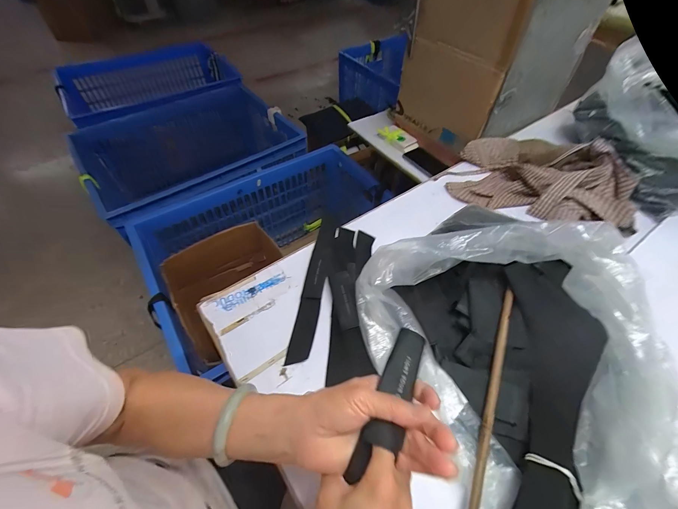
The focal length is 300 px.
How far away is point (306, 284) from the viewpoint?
0.53m

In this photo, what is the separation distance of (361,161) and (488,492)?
4.450 ft

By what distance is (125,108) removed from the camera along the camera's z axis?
1.29 meters

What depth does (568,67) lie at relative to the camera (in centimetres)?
76.7

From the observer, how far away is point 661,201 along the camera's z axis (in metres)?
0.63

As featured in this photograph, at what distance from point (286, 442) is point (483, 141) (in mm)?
761

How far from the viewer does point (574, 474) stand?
1.072 feet

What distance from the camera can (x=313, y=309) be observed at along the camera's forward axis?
1.643 feet

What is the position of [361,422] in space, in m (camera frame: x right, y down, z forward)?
(0.019, 0.138, 0.252)

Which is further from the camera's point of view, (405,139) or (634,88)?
(405,139)

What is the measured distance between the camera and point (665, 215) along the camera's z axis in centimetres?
61.2

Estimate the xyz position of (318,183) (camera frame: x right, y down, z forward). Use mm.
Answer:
(-89, -308, 1305)

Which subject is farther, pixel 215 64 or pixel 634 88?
pixel 215 64

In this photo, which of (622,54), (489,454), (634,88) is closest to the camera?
(489,454)

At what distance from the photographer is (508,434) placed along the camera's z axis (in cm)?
38.3

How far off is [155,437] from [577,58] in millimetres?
1140

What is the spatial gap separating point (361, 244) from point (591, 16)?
0.76 m

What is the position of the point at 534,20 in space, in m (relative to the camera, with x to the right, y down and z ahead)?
(0.377, -0.449, 0.565)

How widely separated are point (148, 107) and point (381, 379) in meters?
1.54

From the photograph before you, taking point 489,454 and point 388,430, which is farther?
point 489,454

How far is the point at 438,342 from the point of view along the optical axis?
455mm

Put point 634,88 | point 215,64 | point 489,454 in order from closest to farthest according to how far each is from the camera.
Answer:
point 489,454, point 634,88, point 215,64

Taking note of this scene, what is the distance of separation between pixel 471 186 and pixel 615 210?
10.88 inches
